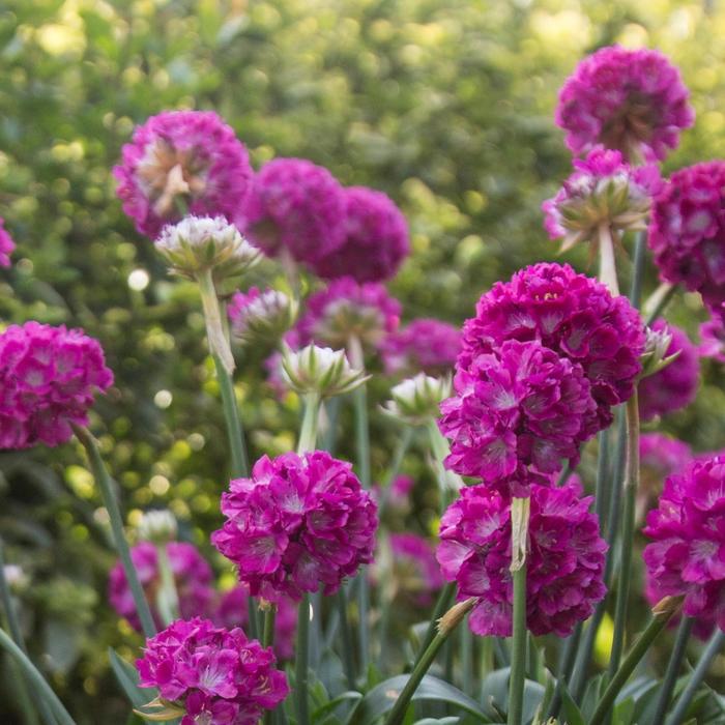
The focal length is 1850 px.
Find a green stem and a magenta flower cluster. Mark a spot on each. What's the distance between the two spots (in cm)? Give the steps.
Green stem: at (116, 527), depth ≈ 48.5 cm
Magenta flower cluster: at (547, 559), depth ≈ 41.6 cm
Gap in the image plane ≈ 10.6 cm
Depth gap = 48.5 - 41.6 = 6.9 cm
Total distance = sqrt(gap in the image plane^2 + depth gap^2) = sqrt(10.6^2 + 6.9^2) = 12.6 cm
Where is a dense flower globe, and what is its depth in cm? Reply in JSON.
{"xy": [563, 328], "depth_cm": 39.8}
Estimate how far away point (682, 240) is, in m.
0.505
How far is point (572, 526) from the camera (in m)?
0.417
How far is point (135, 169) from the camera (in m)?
0.543
